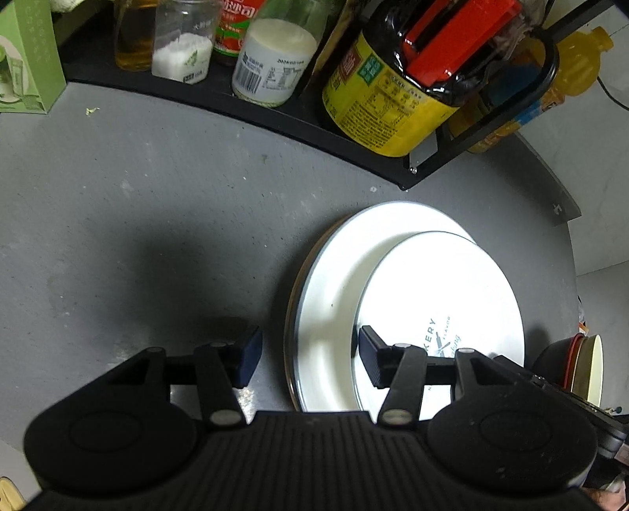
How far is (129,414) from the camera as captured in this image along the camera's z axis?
53 mm

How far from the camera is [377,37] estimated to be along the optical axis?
0.153m

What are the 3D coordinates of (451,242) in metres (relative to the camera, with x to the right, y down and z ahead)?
(0.099, -0.014, 0.190)

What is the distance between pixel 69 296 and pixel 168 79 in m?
0.173

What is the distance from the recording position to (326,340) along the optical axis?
15.5 centimetres

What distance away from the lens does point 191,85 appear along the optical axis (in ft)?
0.603

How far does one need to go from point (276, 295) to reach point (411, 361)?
123 millimetres

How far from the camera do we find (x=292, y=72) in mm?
186

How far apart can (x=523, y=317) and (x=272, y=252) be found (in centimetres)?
35.0

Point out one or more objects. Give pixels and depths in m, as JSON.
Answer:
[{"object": "grey counter", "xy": [138, 220], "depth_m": 0.170}, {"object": "larger white plate", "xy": [334, 283], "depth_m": 0.166}]

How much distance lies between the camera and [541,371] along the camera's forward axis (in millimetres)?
265

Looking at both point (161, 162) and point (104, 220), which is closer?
point (104, 220)

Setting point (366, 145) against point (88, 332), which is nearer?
point (88, 332)

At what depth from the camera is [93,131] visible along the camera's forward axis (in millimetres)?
165

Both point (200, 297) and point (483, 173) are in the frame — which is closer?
point (200, 297)

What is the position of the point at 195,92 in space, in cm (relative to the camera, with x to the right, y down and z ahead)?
(-9.0, -13.3, 18.9)

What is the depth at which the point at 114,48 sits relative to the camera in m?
0.165

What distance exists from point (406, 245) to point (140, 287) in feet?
0.561
